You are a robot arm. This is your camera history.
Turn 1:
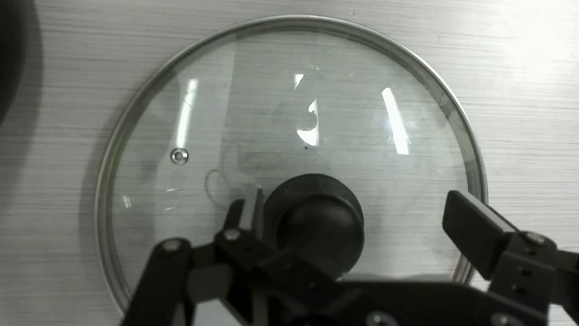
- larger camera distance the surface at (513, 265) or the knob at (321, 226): the knob at (321, 226)
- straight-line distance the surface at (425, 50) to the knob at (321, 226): 143 mm
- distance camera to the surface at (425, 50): 221 mm
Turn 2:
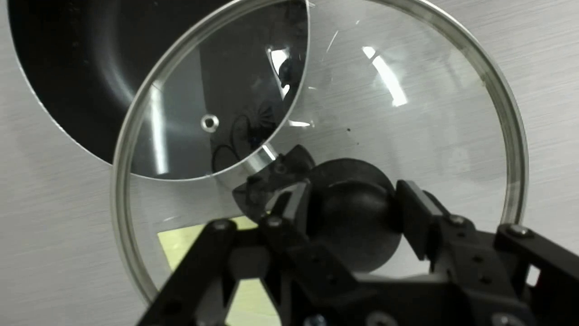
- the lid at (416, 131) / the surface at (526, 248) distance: 298 mm
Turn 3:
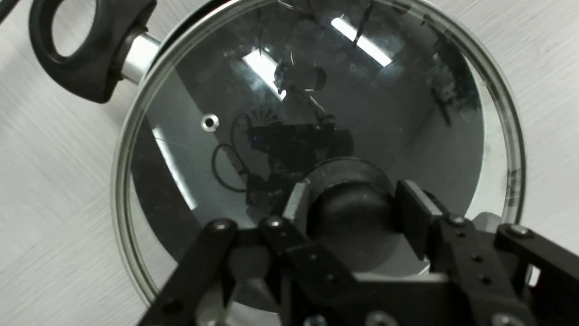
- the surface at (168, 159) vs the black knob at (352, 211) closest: the black knob at (352, 211)
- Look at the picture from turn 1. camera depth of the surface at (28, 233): 203 mm
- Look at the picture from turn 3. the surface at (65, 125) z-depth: 322 mm
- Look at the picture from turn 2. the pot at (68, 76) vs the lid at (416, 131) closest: the pot
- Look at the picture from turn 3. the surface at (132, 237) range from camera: 205 mm
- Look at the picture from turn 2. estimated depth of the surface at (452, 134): 387 mm
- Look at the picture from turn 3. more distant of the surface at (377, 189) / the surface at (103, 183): the surface at (103, 183)
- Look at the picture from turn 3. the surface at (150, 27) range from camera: 303 mm
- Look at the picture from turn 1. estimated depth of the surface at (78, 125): 201 mm
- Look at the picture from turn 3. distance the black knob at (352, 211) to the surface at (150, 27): 262 mm
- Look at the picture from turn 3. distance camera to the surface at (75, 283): 369 mm
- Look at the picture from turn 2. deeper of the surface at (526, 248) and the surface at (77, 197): the surface at (77, 197)
